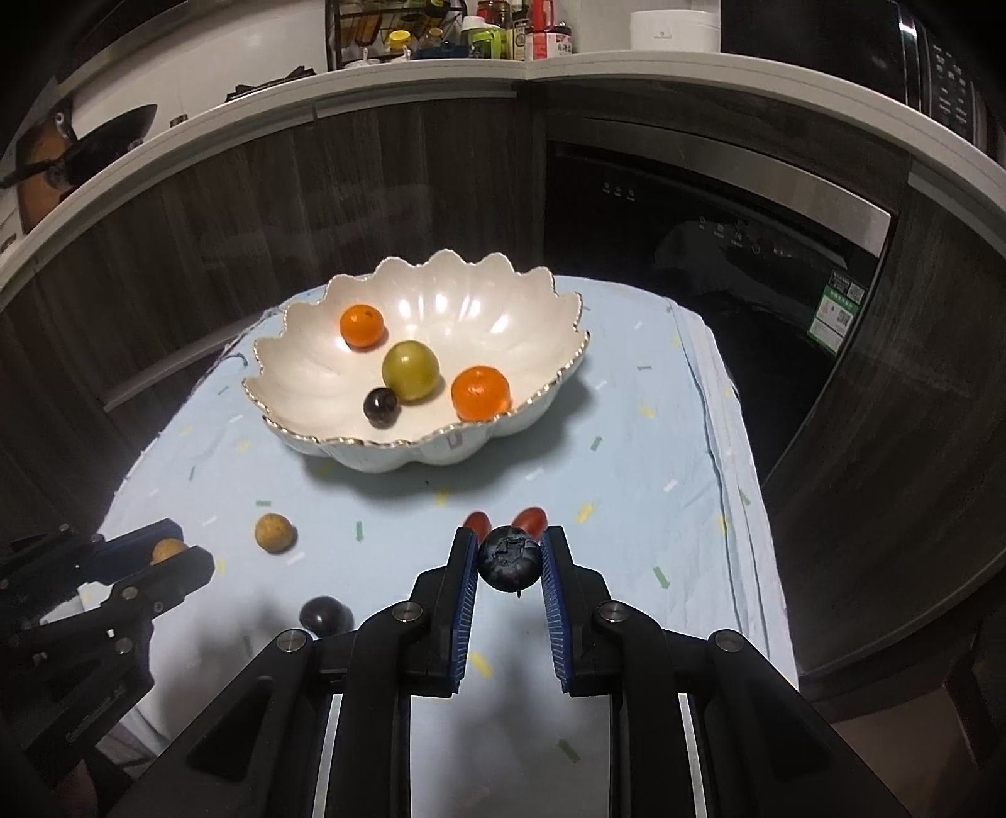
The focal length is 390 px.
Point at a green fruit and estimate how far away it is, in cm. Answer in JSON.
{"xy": [410, 370], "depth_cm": 29.3}
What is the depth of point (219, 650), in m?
0.17
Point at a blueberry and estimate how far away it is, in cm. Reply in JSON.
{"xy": [322, 615], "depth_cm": 17.9}
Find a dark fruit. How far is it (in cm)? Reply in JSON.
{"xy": [508, 560], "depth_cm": 11.5}
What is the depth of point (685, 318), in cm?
38.8
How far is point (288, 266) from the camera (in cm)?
54.1
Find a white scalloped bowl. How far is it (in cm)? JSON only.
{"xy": [497, 316], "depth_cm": 37.3}
